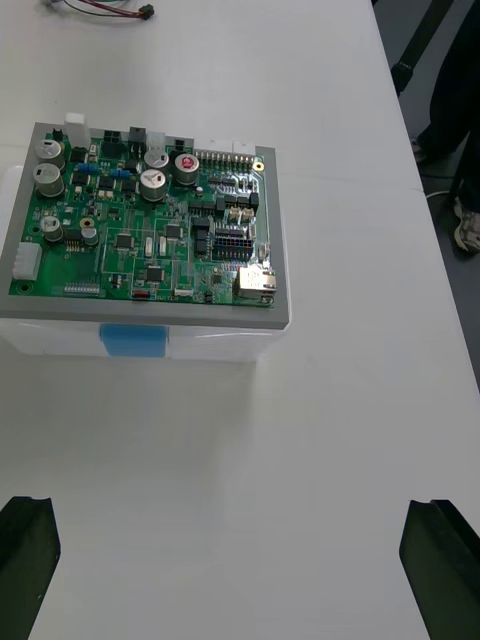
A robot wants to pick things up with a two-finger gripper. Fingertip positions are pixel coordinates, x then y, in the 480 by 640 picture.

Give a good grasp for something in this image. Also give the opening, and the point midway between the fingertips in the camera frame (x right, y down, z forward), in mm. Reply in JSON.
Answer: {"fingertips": [[8, 172], [93, 198]], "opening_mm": 62, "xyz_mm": [-129, -96, 276]}

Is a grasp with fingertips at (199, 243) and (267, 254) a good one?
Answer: Yes

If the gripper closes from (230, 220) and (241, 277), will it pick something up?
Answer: No

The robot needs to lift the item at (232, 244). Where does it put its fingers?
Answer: [[234, 230], [234, 265]]

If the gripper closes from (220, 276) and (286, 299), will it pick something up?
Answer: Yes

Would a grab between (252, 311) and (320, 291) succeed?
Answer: No

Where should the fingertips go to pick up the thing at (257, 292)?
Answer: [[252, 261], [254, 312]]

